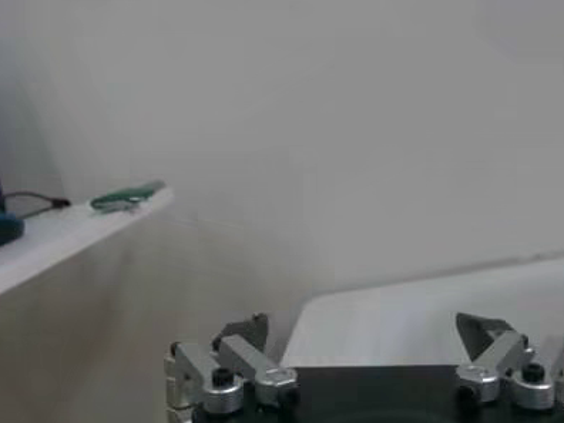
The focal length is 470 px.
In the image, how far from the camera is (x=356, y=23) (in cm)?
58.1

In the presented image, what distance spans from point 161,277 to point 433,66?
507mm

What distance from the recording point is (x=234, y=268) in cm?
71.9

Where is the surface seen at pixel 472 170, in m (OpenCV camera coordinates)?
(0.250, -0.054, 0.589)

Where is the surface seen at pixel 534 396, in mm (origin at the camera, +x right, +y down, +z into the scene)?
(80, 58, 138)

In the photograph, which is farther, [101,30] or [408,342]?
[101,30]

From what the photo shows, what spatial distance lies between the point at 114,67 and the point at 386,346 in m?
0.525

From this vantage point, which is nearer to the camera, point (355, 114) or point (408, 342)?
point (408, 342)

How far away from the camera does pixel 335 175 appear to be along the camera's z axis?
0.641 meters

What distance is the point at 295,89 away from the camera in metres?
0.624

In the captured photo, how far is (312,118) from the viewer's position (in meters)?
0.628

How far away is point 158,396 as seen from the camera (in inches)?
32.30

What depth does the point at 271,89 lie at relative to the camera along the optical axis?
2.075 feet

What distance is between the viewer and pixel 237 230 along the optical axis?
2.301 feet

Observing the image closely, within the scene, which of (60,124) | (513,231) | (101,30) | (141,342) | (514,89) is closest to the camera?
(514,89)

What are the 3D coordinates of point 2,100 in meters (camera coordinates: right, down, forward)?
(-0.412, -0.165, 0.746)

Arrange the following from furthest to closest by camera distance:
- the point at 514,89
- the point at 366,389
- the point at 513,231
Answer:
the point at 513,231
the point at 514,89
the point at 366,389

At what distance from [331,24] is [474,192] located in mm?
287

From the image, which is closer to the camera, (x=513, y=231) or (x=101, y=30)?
(x=513, y=231)

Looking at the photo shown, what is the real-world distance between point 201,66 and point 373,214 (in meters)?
0.309

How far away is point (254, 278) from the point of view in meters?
0.715

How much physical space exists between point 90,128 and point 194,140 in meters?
0.162

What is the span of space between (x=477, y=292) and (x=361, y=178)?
21.2 centimetres
